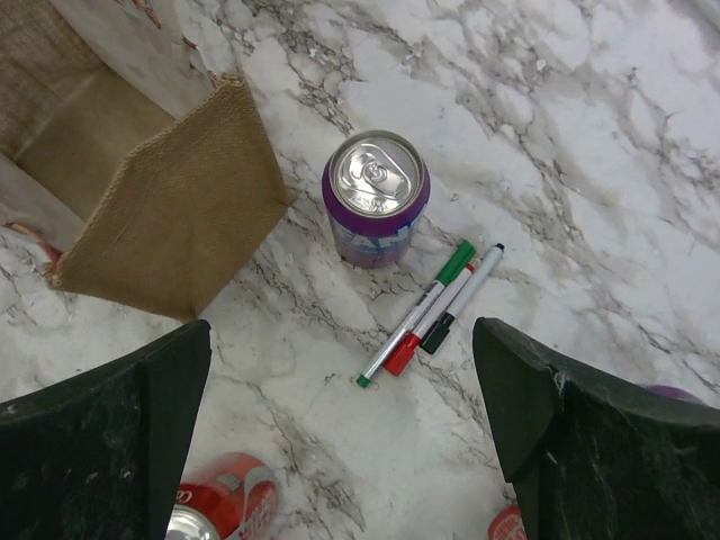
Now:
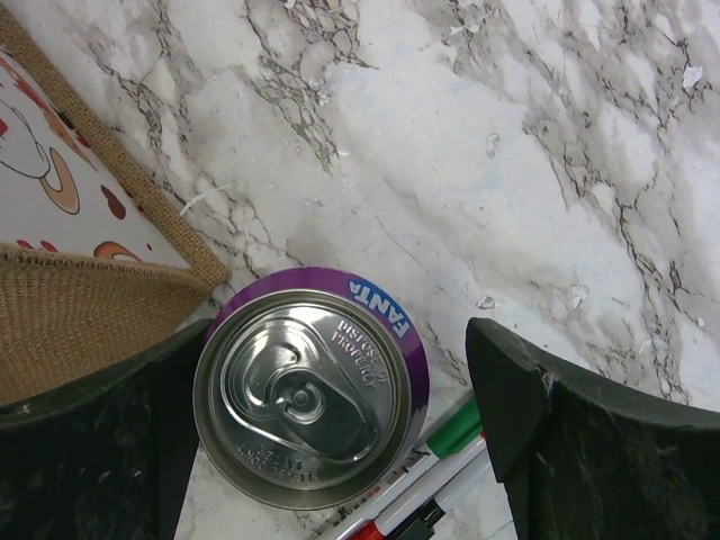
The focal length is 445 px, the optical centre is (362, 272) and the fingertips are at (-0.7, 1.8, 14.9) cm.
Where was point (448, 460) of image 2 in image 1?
[450, 286]
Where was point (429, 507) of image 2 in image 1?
[444, 316]
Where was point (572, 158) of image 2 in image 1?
[485, 112]
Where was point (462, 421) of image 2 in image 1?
[453, 262]
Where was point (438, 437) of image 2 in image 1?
[441, 274]
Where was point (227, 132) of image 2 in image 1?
[286, 126]
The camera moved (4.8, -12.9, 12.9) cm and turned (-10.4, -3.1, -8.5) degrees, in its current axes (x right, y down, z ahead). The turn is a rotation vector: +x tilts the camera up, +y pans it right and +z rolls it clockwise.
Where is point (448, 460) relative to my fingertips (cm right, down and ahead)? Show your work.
Same point in image 1: (450, 286)
Lens distortion: small
Without the rotation = (450, 286) rotated by (10.4, 3.1, 8.5) degrees = (479, 220)
Shift in y = 220 - 460 = -240 px
Pixels from centre = 220 - 272 = -52 px
Depth = (focal length * move down - pixels from centre * move ahead) / shift = (445 * (-12.9) - (-52) * 12.9) / (-240) = (-5740.5 - (-670.8)) / (-240) = -5069.7 / (-240) = 21.1 cm
Right of the camera = (x - centre x) * depth / focal length = (448 - 362) * 21.1 / 445 = 4.1 cm
Down from the camera = (y - centre y) * depth / focal length = (460 - 272) * 21.1 / 445 = 8.9 cm
Offset = (right, down, depth) - fingertips = (4.1, 8.9, 21.1) - (-0.7, 1.8, 14.9) = (4.8, 7.1, 6.2) cm
If I closed now, would that point be between the fingertips? no
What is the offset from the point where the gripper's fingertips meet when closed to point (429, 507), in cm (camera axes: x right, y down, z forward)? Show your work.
Same point in image 1: (444, 316)
Lens distortion: small
Without the rotation = (444, 316) rotated by (10.4, 3.1, 8.5) degrees = (467, 249)
Shift in y = 249 - 507 = -258 px
Pixels from centre = 249 - 272 = -23 px
Depth = (focal length * move down - pixels from centre * move ahead) / shift = (445 * (-12.9) - (-23) * 12.9) / (-258) = (-5740.5 - (-296.7)) / (-258) = -5443.8 / (-258) = 21.1 cm
Right of the camera ≈ 3.2 cm
Down from the camera ≈ 11.3 cm
Offset = (right, down, depth) - fingertips = (3.2, 11.3, 21.1) - (-0.7, 1.8, 14.9) = (3.9, 9.5, 6.2) cm
If I closed now, would that point be between the fingertips? no
